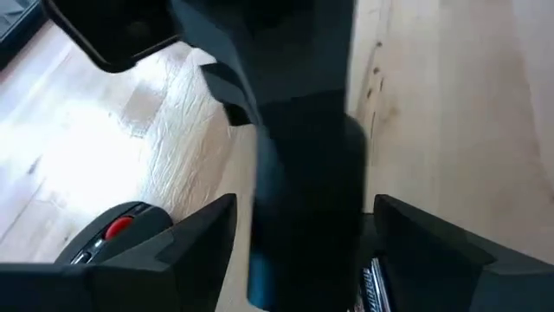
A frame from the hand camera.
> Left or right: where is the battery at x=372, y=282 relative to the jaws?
right
